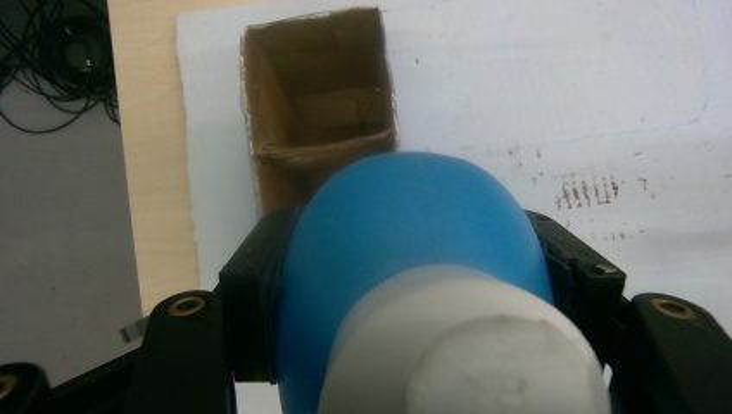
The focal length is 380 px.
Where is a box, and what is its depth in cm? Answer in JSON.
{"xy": [316, 81], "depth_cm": 39.6}
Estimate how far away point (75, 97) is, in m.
1.154
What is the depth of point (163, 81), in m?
0.457
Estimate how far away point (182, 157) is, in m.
0.453
